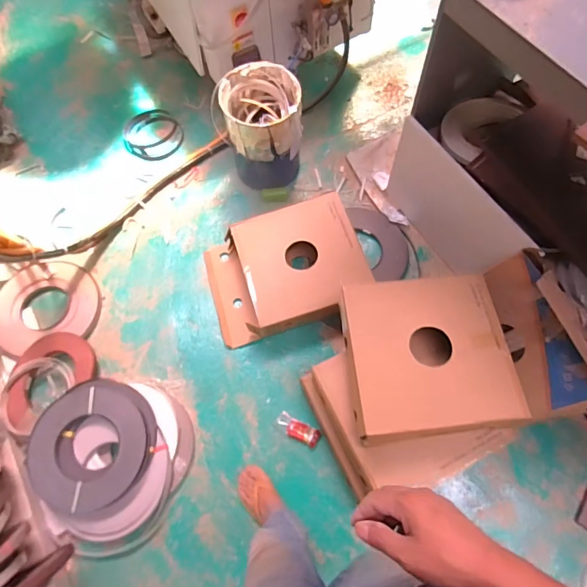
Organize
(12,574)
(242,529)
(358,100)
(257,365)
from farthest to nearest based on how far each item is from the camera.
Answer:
(358,100) > (257,365) > (242,529) > (12,574)

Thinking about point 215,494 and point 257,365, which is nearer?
point 215,494

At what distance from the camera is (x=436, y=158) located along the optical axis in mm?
1348

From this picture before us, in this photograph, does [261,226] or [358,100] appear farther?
[358,100]

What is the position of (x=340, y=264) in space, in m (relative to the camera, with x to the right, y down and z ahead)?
(0.165, -0.102, 1.512)

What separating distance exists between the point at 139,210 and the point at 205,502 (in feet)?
3.599

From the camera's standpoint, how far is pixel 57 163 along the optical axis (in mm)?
1850

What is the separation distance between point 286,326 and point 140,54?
1.500 m

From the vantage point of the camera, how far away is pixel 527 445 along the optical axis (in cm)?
139.2

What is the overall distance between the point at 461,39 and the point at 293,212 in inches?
29.12

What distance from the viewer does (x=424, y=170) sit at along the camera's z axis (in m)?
1.429

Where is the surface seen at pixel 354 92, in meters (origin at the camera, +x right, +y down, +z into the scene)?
(0.279, -0.925, 1.953)

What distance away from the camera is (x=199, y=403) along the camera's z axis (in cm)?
149.4

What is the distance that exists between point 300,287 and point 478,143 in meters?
0.723

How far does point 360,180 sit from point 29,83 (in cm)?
156.0

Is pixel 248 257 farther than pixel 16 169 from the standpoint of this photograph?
No

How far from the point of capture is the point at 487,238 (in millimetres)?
1352

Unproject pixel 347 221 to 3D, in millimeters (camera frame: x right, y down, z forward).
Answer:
(193, -259, 1547)

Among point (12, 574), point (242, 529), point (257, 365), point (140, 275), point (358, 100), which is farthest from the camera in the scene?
point (358, 100)

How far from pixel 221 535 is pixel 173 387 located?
0.479 metres

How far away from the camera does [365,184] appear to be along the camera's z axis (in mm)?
1757

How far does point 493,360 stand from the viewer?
1165 mm

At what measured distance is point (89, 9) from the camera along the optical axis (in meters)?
2.066
